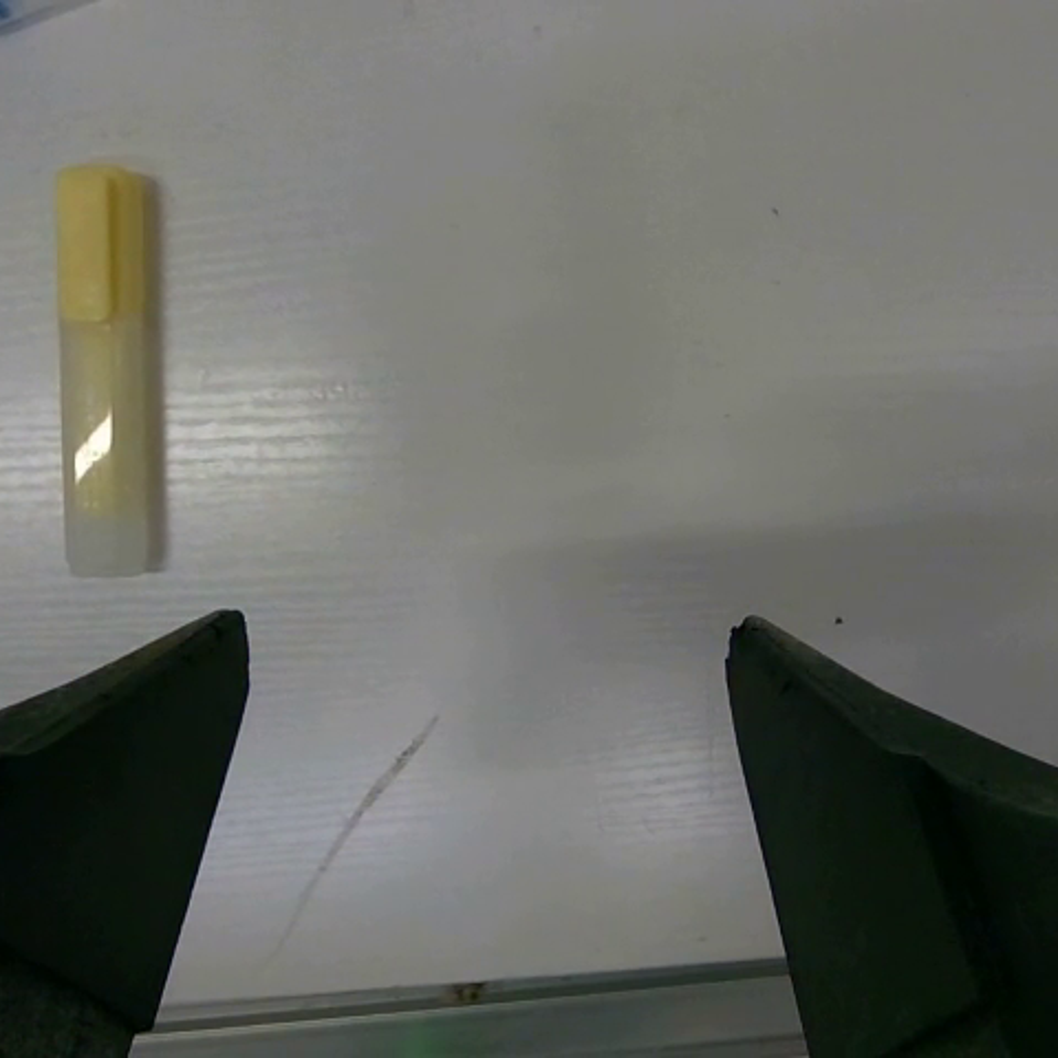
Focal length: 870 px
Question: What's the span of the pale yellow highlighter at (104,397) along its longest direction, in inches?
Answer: 4.6

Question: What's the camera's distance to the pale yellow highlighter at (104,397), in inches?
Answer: 9.7

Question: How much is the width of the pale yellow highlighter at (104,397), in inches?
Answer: 0.9

